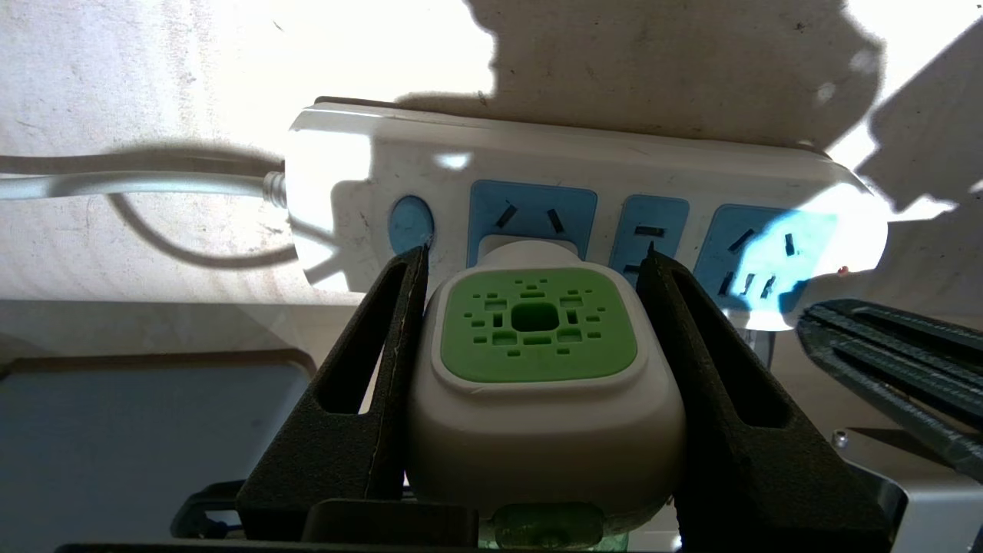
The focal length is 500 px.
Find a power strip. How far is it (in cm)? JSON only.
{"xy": [756, 212], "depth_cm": 13.7}
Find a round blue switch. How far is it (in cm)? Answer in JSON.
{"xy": [411, 220], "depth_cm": 14.1}
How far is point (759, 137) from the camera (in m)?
0.157
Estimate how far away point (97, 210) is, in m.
0.179
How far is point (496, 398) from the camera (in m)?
0.077
